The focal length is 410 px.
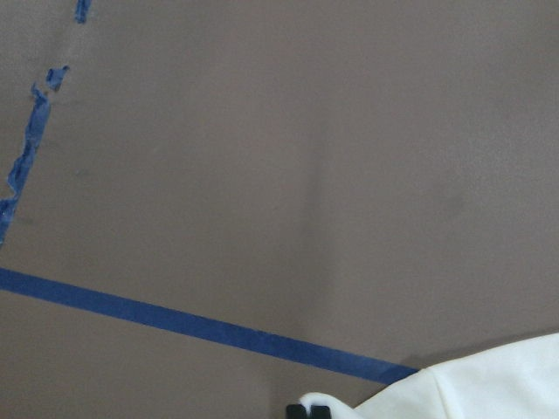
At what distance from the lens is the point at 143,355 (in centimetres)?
19.4

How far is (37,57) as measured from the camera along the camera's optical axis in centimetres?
22.4

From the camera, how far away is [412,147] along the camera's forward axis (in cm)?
21.5

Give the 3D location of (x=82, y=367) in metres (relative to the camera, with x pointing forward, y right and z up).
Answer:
(0.192, -0.094, -0.074)

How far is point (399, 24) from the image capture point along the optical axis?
0.229 m

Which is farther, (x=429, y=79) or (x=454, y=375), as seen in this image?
(x=429, y=79)

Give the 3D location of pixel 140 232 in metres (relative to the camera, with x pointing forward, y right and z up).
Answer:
(0.205, -0.071, -0.010)

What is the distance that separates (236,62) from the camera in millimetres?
224

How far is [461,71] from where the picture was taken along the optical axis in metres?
0.224

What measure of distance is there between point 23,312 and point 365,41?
22.7cm

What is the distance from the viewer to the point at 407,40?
228mm

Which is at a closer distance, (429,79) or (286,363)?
(286,363)

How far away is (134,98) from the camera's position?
0.220m

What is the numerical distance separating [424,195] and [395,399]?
0.329ft

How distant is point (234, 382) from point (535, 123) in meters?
0.206

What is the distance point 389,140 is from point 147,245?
13.7 cm

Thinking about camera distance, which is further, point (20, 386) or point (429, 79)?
point (429, 79)

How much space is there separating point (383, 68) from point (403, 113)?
0.028m

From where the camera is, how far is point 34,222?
8.12 inches

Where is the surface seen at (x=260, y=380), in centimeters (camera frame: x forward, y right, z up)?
(19.2, -0.9, -7.9)

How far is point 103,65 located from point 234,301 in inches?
5.80
